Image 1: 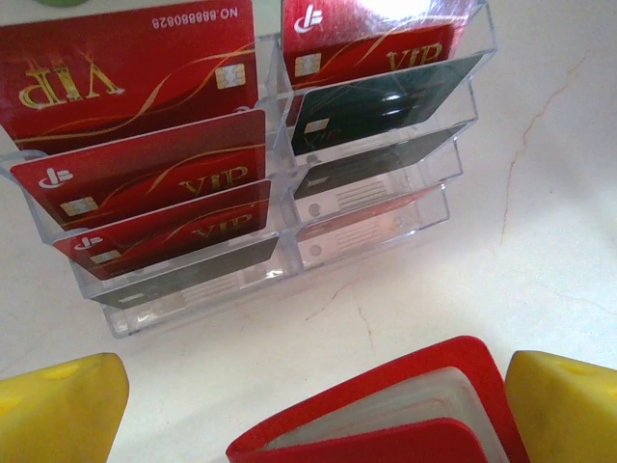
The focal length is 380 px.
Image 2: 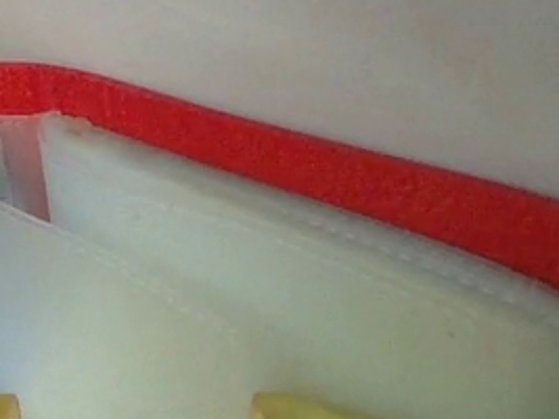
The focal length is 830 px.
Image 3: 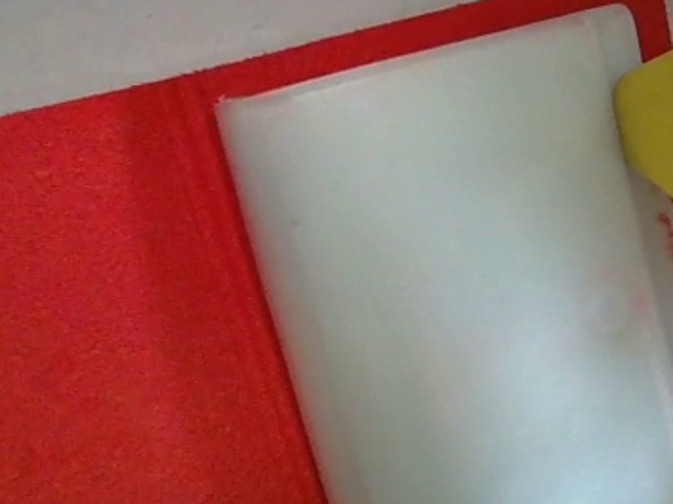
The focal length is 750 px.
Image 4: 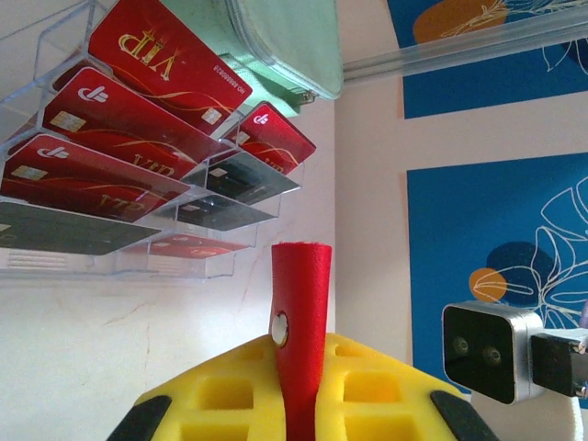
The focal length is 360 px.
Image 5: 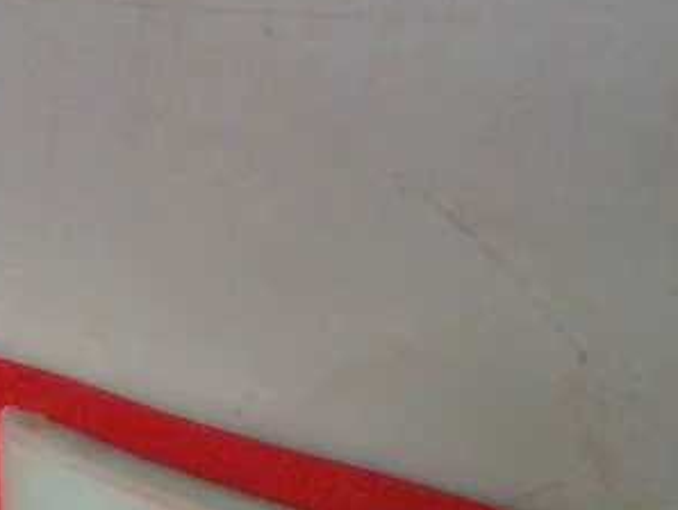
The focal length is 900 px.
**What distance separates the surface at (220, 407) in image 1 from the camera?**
About 22.1 centimeters from the camera.

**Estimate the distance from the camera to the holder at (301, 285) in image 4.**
It's about 6.3 centimeters away.

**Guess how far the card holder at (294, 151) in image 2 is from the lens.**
Approximately 9.0 centimeters.

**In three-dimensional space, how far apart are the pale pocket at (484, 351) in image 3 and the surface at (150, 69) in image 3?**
Straight line: 7.0 centimeters.

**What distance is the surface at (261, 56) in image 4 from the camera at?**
27.3 centimeters.

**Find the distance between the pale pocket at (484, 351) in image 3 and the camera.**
It's roughly 12.7 centimeters from the lens.

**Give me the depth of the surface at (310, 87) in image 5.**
Close to 9.8 centimeters.

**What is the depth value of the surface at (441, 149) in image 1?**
About 26.8 centimeters from the camera.

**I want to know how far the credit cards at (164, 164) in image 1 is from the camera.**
14.3 centimeters, roughly.

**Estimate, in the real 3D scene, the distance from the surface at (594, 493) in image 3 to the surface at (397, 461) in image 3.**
Best guess: 3.9 centimeters.

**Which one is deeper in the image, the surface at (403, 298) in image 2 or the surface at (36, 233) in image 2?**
The surface at (36, 233) in image 2, by depth.

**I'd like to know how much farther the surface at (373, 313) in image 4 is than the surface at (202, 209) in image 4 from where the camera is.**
Something like 45.5 centimeters.

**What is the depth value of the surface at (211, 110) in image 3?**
Depth: 11.0 centimeters.

